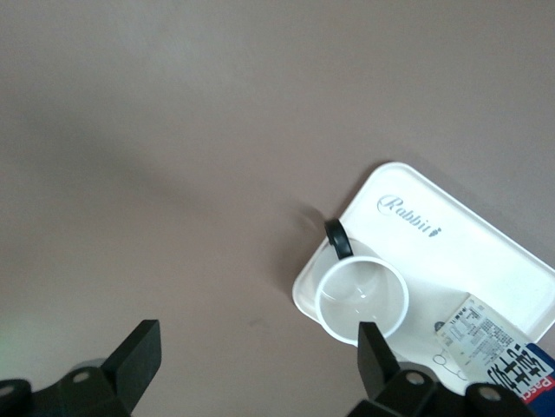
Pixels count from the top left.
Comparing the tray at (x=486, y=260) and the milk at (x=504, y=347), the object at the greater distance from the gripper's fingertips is the tray.
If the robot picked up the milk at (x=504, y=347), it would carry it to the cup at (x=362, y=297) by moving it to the left in the frame.
